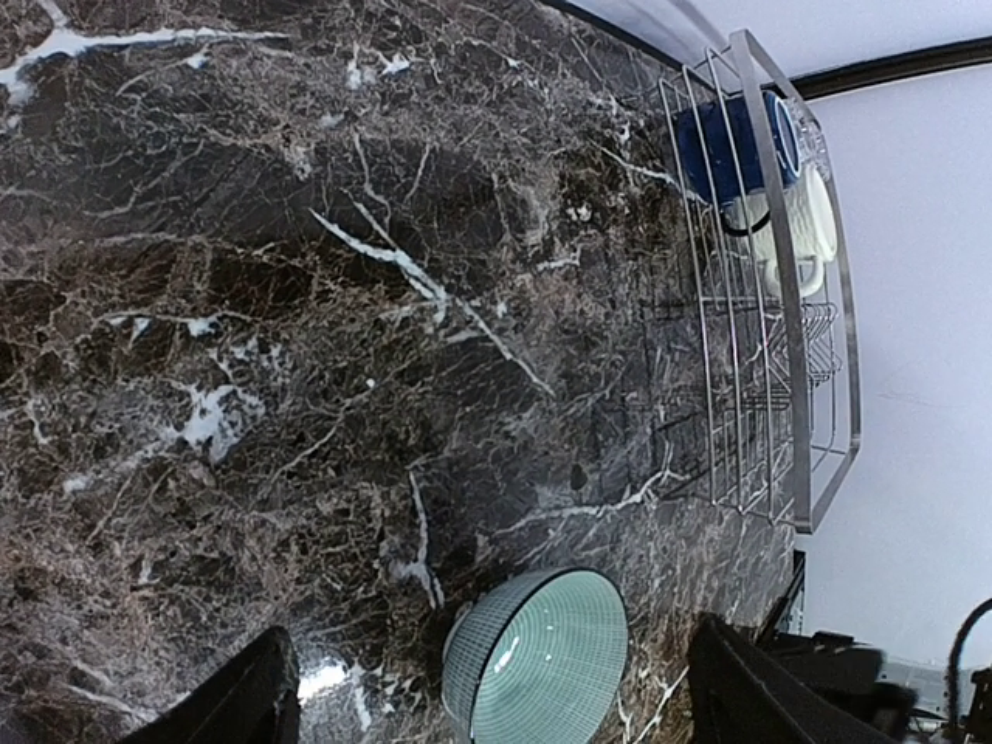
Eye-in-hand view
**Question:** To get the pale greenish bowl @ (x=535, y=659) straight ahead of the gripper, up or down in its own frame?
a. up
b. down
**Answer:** b.

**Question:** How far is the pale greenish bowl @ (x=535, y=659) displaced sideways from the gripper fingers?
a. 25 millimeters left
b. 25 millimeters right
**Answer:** b.

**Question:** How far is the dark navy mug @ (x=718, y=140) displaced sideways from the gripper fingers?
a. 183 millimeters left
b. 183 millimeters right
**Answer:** b.

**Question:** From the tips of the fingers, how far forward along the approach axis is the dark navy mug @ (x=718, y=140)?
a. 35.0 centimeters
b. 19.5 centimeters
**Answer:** a.

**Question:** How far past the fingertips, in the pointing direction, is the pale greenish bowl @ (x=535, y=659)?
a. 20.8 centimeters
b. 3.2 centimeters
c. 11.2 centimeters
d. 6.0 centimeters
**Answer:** c.

